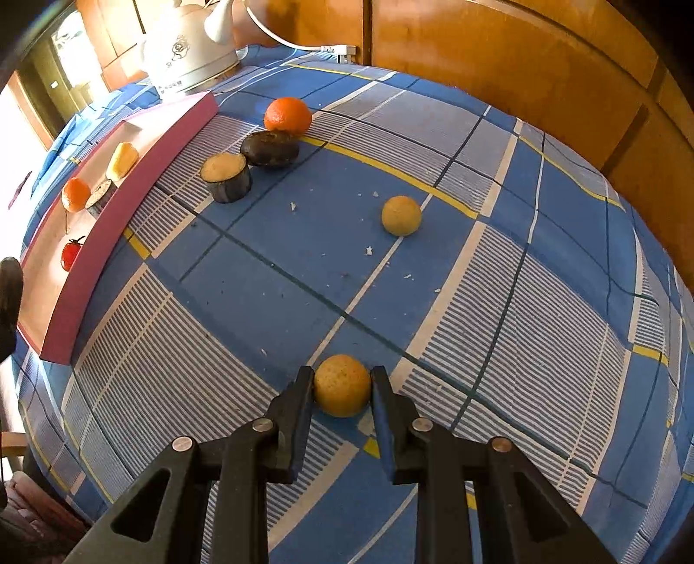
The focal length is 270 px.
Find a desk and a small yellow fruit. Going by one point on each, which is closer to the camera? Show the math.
Desk: at (520, 303), depth ≈ 13.7 cm
Small yellow fruit: at (342, 390), depth ≈ 10.5 cm
Compare the depths: 10.5 < 13.7
Closer: small yellow fruit
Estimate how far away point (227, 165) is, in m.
0.15
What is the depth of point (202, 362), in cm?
12.7
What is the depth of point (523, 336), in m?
0.13
